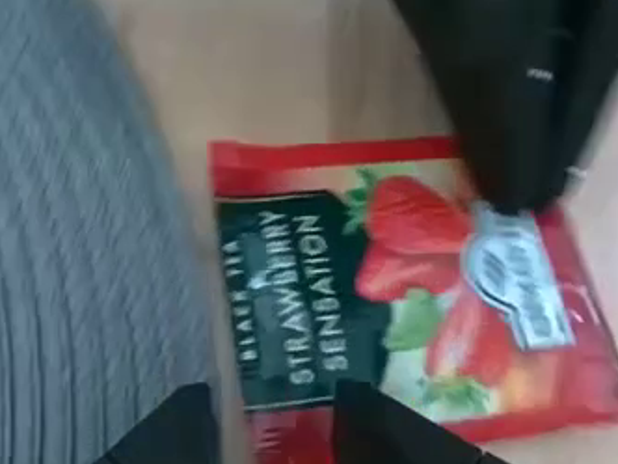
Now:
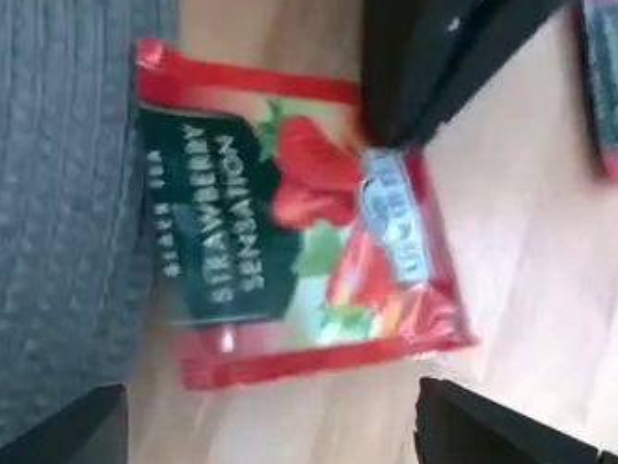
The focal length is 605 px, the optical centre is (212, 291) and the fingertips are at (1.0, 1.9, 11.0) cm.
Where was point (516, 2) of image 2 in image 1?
[603, 27]
